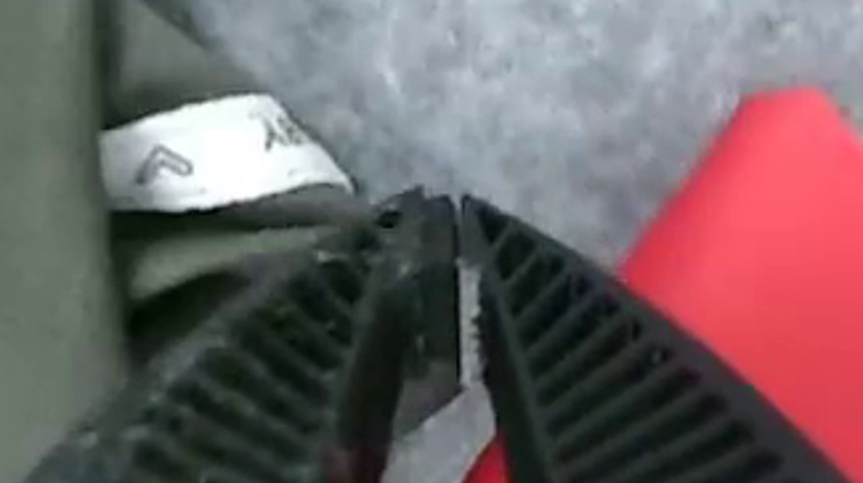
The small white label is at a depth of 11.5 cm.
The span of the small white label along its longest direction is 2.1 cm.
